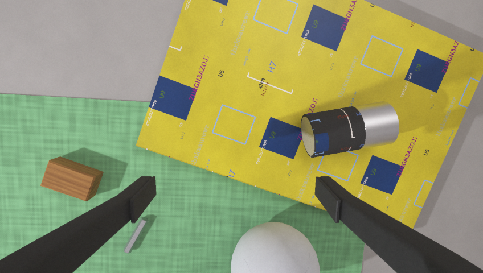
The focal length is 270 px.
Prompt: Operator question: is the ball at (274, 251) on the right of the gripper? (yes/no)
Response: Yes

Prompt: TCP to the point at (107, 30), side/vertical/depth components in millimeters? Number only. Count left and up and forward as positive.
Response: 100, 101, 72

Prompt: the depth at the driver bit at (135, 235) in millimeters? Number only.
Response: 230

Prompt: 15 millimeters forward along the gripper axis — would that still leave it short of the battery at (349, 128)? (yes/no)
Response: Yes

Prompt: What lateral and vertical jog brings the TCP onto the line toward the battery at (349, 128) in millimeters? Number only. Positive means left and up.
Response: -79, 29

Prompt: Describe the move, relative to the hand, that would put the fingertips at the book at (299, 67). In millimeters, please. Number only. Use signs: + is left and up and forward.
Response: -50, 73, 64

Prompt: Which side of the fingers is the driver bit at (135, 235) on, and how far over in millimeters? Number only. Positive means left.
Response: 84

